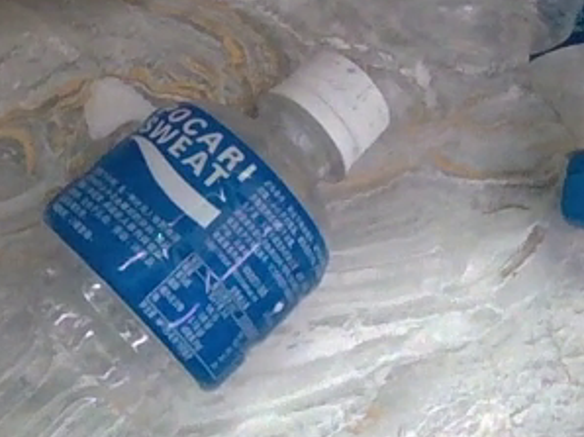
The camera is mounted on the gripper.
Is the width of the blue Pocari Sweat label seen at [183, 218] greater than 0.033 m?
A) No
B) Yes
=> B
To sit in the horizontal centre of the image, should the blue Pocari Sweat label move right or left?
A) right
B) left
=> A
